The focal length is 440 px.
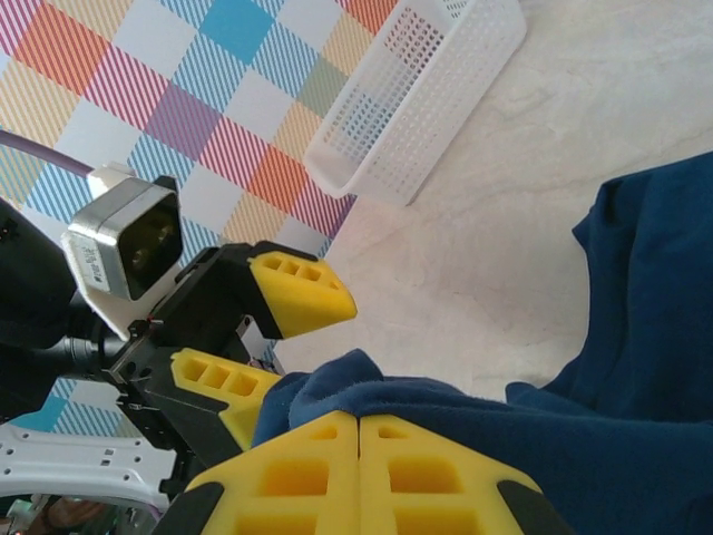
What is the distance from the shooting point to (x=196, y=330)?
233 millimetres

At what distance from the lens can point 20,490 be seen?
1.391ft

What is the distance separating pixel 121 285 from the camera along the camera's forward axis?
190 millimetres

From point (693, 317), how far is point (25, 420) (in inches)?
31.99

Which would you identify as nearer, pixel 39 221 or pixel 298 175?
pixel 39 221

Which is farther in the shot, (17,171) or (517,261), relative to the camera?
(17,171)

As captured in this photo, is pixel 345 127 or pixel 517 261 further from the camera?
pixel 345 127

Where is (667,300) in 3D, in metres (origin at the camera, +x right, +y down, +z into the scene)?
(0.189, 0.019, 0.259)

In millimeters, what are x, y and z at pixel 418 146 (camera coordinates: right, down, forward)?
(84, -153, 547)

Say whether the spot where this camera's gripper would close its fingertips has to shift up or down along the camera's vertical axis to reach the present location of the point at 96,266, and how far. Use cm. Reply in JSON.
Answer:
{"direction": "up", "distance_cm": 3.6}

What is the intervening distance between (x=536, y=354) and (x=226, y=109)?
585 millimetres

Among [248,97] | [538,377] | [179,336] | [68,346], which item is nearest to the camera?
[179,336]

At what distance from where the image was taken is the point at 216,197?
715mm

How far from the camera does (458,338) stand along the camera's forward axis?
420mm

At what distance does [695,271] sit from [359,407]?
0.864 feet

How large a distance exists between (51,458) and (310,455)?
48.6 centimetres

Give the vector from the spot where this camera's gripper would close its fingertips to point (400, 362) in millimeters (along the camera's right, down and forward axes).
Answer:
(52, 66, 381)

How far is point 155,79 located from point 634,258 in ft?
2.150

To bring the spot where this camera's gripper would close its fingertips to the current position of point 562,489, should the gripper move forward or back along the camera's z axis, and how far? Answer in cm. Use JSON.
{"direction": "forward", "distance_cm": 2.1}

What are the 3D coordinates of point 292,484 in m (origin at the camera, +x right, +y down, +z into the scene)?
(-0.010, 0.035, 0.072)

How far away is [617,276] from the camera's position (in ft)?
0.993

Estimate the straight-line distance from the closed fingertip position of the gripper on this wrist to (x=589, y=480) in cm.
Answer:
7.0

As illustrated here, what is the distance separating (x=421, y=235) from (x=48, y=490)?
48.0 cm

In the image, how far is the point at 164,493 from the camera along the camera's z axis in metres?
0.427

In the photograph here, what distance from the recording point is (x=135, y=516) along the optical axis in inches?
37.77

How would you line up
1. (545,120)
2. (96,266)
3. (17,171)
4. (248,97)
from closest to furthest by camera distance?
(96,266)
(545,120)
(17,171)
(248,97)

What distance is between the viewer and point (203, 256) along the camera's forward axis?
0.847 ft
